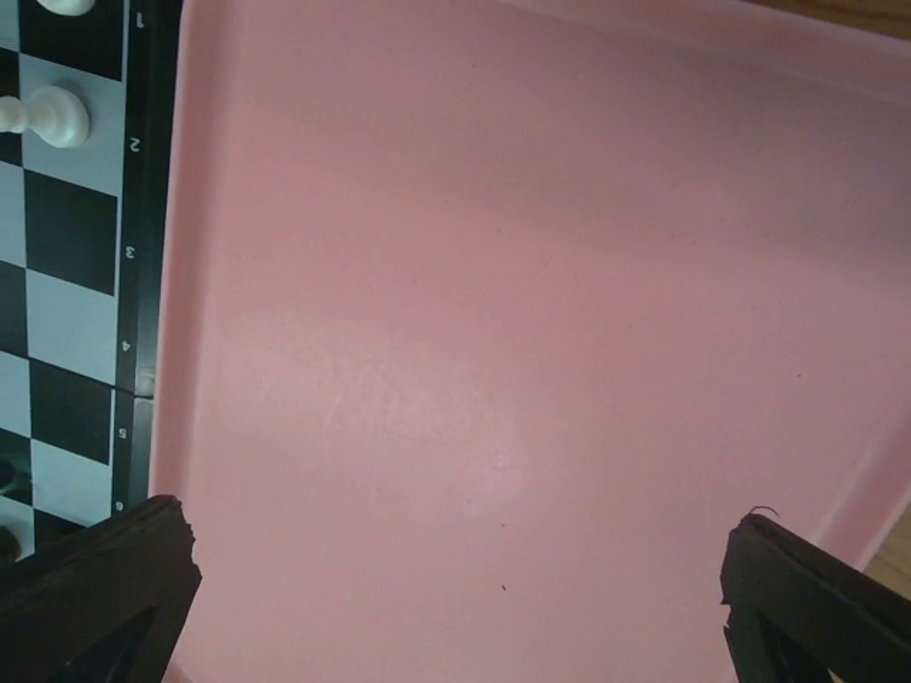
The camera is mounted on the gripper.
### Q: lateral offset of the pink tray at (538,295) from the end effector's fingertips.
right: 2.1 cm

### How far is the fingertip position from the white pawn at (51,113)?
approximately 15.9 cm

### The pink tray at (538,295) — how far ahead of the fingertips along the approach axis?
approximately 8.0 cm

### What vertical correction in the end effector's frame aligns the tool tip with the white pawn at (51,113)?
up: 6.2 cm

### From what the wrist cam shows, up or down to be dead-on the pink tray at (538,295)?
up

